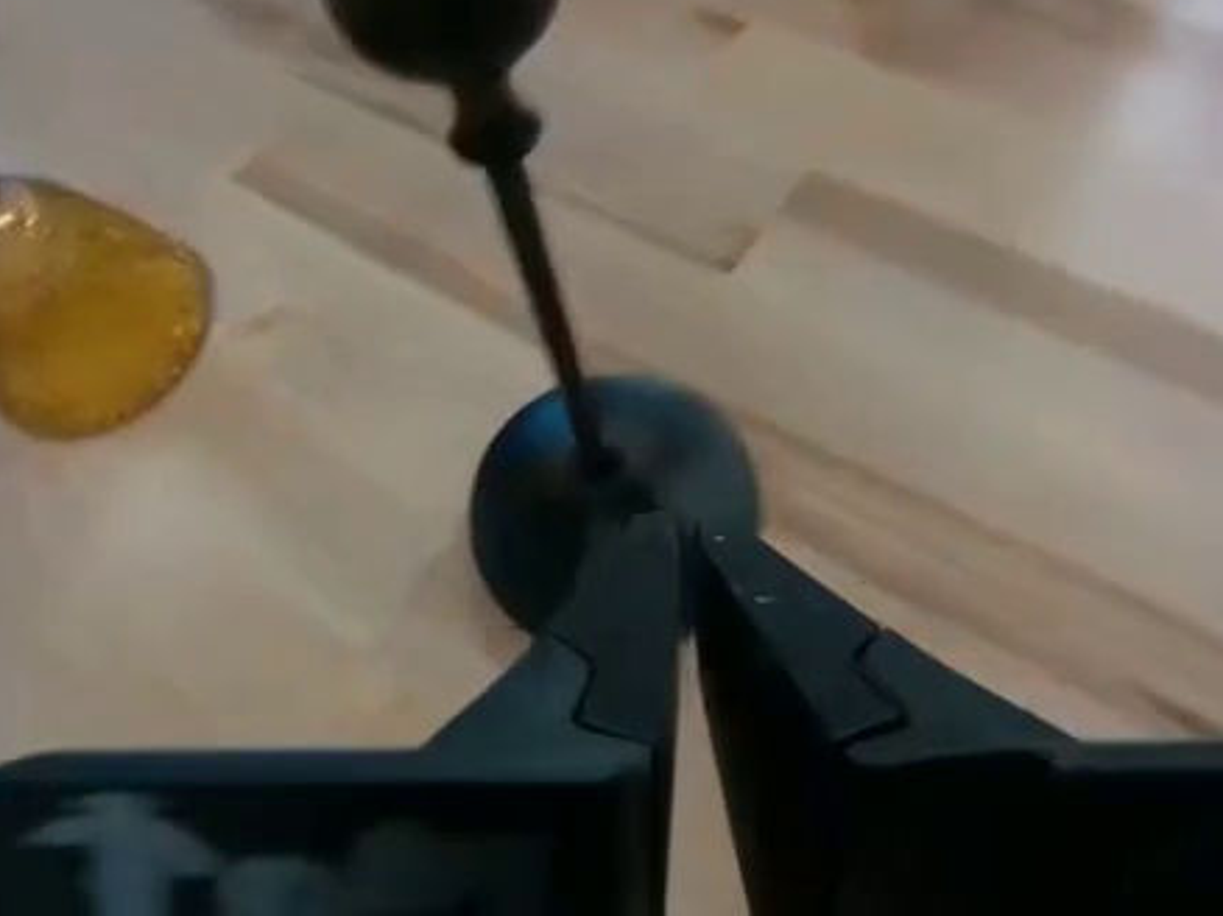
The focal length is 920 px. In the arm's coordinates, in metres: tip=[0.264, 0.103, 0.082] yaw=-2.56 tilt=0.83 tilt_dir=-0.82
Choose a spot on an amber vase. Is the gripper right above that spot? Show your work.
Amber vase: at (71, 297)
Going straight down, the gripper lands at: (744, 697)
Offset right in the picture ≈ -0.163 m
Offset up in the picture ≈ 0.095 m
Picture right, in the arm's axes = (cos(yaw), sin(yaw)) = (cos(-2.56), sin(-2.56)) = (-0.836, -0.549)
Picture up, in the arm's axes = (-sin(yaw), cos(yaw)) = (0.549, -0.836)
Move = offset right × picture right + offset up × picture up = -0.163 × (-0.836, -0.549) + 0.095 × (0.549, -0.836) = (0.188, 0.010) m
Target = tip + move = (0.264, 0.103) + (0.188, 0.010) = (0.452, 0.113) m
Length of the move = √(0.188² + 0.010²) = 0.188 m
Lined up (within 0.02 m)? 0.188 ≥ 0.02, so no
